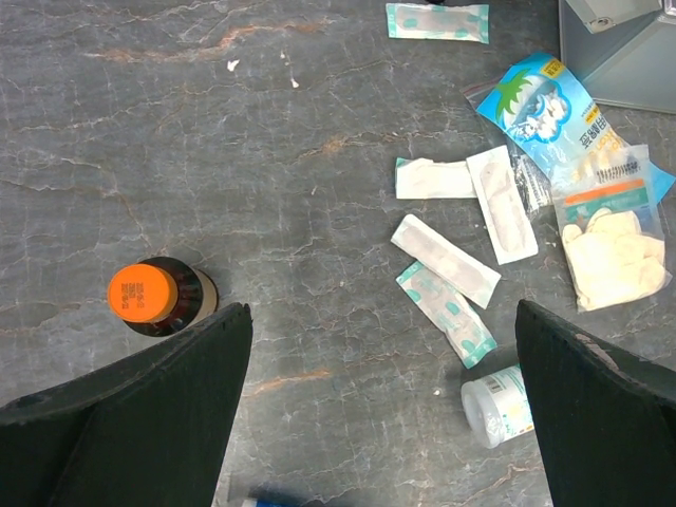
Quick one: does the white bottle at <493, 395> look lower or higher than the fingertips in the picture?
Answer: Lower.
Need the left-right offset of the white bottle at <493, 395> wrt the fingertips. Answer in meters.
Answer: Right: 0.073 meters.
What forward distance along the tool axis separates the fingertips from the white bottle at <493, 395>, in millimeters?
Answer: 40 millimeters.
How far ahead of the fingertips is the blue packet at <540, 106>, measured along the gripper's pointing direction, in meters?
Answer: 0.233 meters.
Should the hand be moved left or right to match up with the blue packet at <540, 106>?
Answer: Right.
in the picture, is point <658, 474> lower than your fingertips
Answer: Yes.
